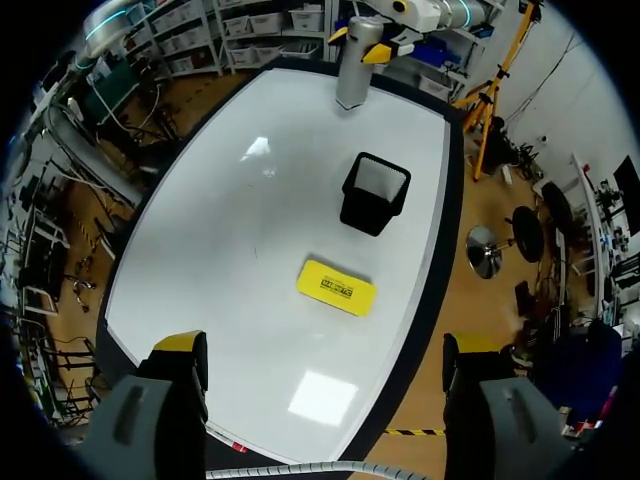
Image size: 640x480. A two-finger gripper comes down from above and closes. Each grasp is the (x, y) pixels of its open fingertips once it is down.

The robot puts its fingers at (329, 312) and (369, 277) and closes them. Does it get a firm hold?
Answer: Yes

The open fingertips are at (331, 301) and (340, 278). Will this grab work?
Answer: No

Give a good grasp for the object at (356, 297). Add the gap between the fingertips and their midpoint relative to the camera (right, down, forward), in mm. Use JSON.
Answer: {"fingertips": [[326, 311], [344, 269]], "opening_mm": 69, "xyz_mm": [16, 67, 309]}

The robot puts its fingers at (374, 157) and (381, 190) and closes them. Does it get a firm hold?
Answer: Yes

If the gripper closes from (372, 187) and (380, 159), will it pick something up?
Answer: Yes

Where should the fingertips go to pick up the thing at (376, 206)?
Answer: [[336, 201], [393, 224]]

